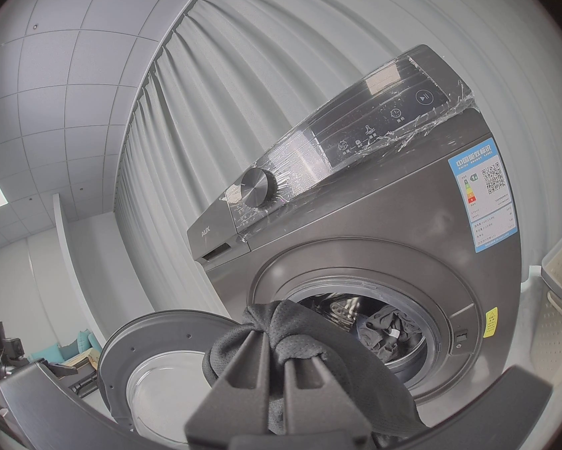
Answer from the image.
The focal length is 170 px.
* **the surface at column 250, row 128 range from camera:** 87.3 cm
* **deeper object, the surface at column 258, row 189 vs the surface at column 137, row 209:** The surface at column 137, row 209
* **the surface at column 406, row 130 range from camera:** 14.0 cm
